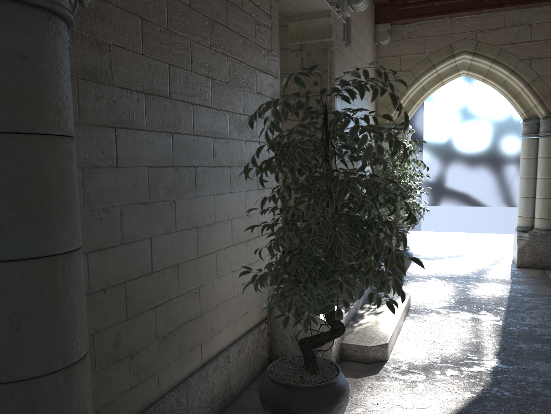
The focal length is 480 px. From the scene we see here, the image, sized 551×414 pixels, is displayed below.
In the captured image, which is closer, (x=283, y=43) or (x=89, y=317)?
(x=89, y=317)

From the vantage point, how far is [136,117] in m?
1.74

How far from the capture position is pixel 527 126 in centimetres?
560

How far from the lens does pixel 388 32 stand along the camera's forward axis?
5760 mm

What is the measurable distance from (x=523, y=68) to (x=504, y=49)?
304 mm

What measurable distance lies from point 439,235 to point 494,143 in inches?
73.0

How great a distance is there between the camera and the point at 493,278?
5124 mm

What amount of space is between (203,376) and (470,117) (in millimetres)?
6604

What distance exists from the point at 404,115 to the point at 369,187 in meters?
0.34

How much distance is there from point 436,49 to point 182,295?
498 cm

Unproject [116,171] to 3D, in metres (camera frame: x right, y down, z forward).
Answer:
(-0.55, -0.20, 1.65)

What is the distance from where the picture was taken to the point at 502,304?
165 inches

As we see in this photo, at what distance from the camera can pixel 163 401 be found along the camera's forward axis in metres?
1.93

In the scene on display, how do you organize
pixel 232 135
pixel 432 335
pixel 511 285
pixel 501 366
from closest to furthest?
1. pixel 232 135
2. pixel 501 366
3. pixel 432 335
4. pixel 511 285

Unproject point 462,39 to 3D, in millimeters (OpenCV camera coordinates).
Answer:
(2198, -2231, 5602)

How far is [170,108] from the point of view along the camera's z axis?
1939 millimetres

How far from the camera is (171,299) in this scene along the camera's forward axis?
1987 millimetres

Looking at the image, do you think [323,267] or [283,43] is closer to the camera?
[323,267]

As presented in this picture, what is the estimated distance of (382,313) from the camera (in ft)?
11.8

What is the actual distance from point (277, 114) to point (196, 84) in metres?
0.54

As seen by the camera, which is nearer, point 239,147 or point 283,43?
point 239,147

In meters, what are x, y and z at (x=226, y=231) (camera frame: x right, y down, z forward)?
(-0.25, 0.01, 2.42)

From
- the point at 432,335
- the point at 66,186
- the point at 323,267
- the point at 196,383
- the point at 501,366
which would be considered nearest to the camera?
the point at 66,186
